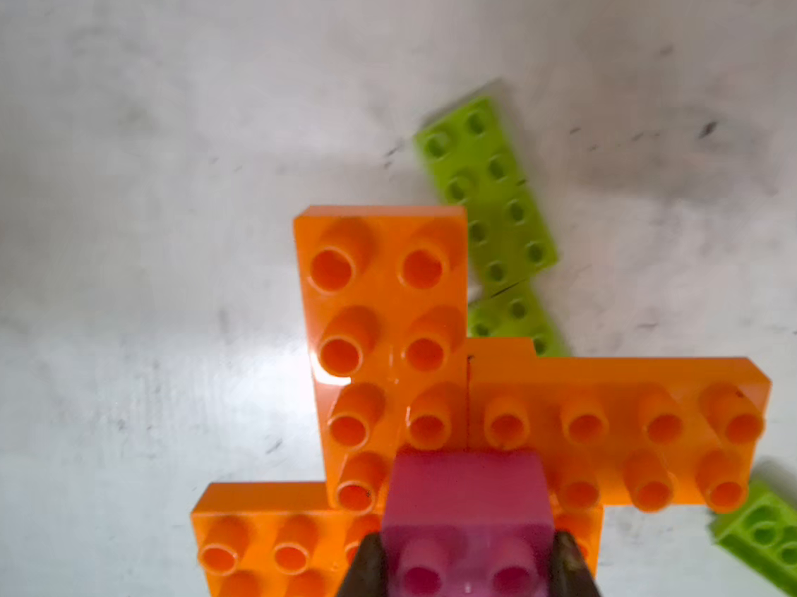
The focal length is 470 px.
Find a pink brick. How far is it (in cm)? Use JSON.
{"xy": [468, 529], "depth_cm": 8.8}
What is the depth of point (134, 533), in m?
0.240
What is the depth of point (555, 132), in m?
0.183
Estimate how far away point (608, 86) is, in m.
0.178
